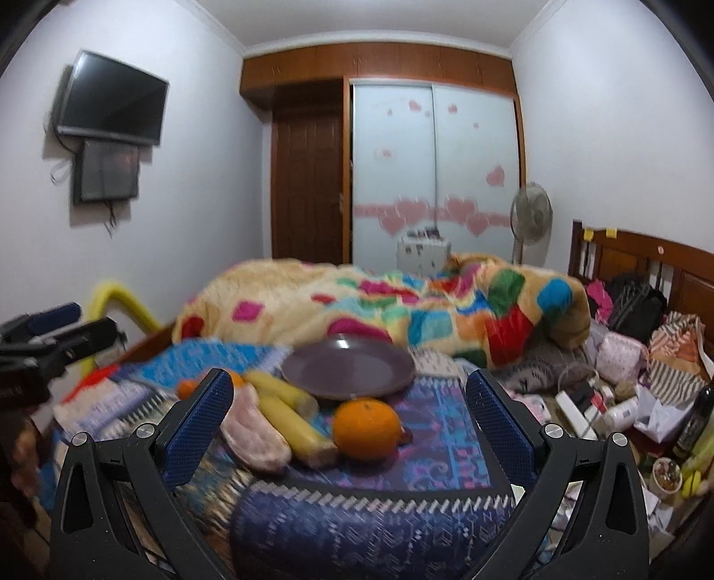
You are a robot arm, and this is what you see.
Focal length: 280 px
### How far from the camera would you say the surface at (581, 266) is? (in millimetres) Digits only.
1216

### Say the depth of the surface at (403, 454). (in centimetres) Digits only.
24.1

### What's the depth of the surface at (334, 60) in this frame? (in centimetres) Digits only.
176.7

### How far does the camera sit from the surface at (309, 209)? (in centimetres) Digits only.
281.4

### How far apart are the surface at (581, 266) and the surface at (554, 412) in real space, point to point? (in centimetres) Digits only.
123.4

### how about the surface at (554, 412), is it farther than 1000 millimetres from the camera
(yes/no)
no

